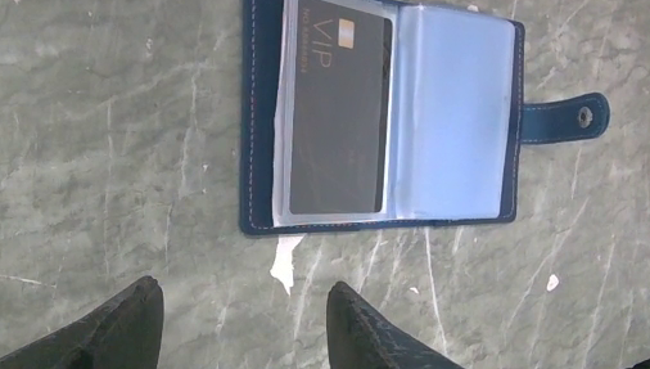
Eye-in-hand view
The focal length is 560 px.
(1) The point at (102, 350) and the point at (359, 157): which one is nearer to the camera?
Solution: The point at (102, 350).
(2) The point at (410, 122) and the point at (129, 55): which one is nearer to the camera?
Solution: The point at (129, 55).
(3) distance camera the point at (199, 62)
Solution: 21.6cm.
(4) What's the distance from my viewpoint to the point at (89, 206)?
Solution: 19.5cm.
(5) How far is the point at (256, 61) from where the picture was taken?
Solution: 21.8cm.
